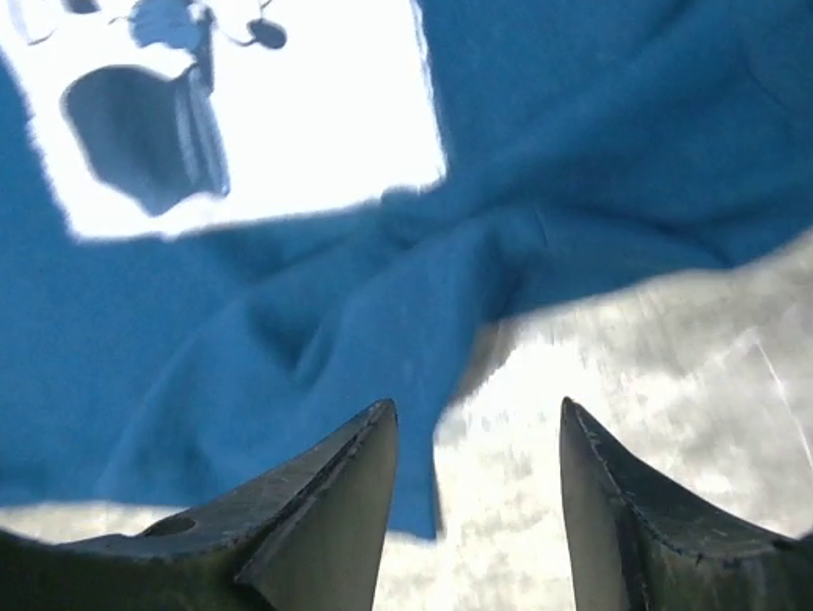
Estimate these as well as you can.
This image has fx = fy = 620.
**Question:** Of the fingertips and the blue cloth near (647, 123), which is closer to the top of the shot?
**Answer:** the blue cloth near (647, 123)

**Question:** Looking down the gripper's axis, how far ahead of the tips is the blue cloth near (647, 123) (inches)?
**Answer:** 3.7 in

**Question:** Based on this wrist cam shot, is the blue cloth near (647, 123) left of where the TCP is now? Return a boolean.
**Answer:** false

